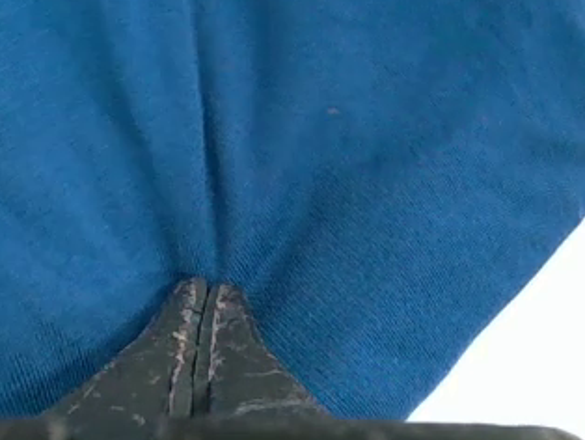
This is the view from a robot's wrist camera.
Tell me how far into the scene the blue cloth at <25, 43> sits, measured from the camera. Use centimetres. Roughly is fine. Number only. 14
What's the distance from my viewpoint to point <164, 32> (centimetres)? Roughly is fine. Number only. 15
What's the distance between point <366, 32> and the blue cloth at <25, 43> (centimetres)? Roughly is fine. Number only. 7
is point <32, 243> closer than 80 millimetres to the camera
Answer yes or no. no
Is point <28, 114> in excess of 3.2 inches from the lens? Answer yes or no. yes
